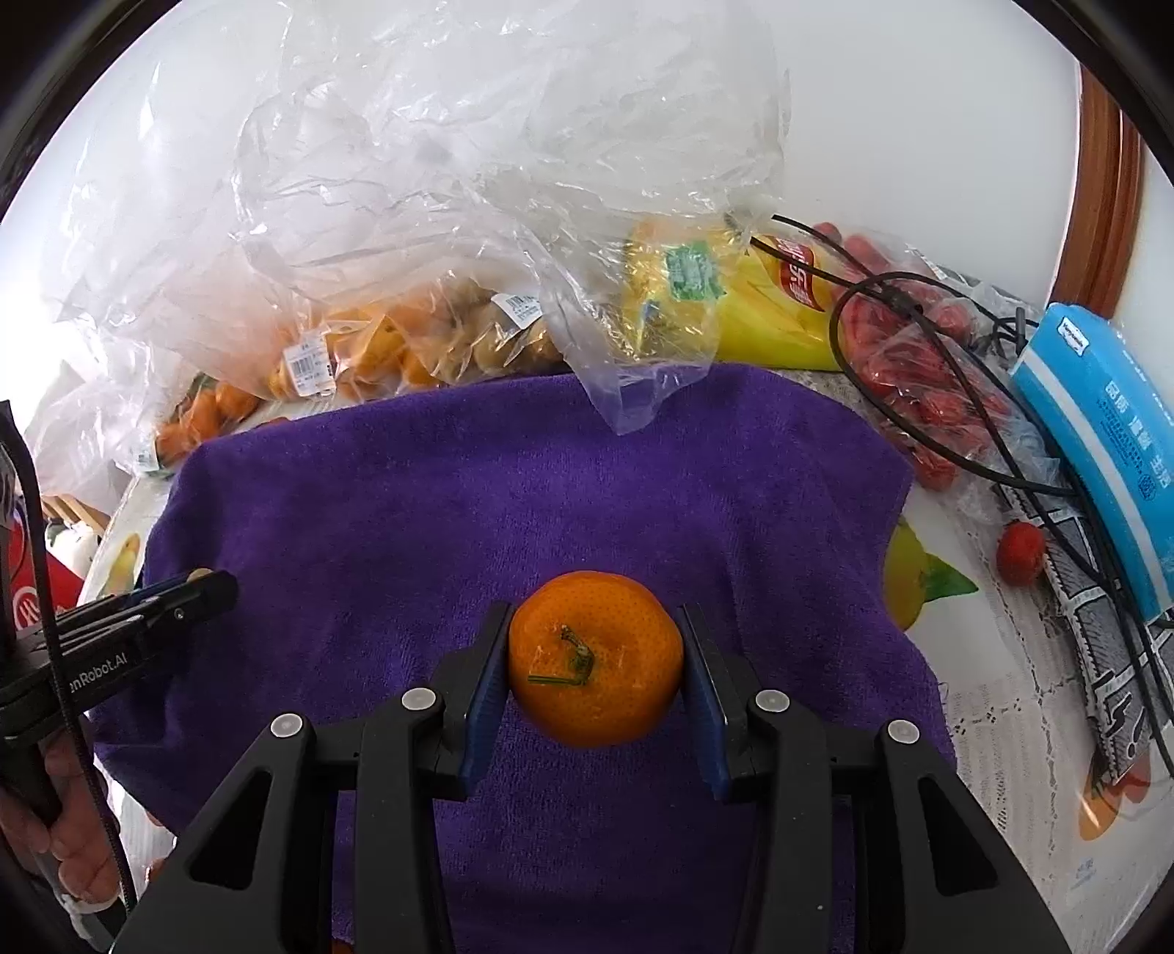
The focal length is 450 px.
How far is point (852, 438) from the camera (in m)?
0.153
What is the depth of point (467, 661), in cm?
8.6
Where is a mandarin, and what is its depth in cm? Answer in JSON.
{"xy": [596, 657], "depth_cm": 8.9}
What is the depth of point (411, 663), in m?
0.147
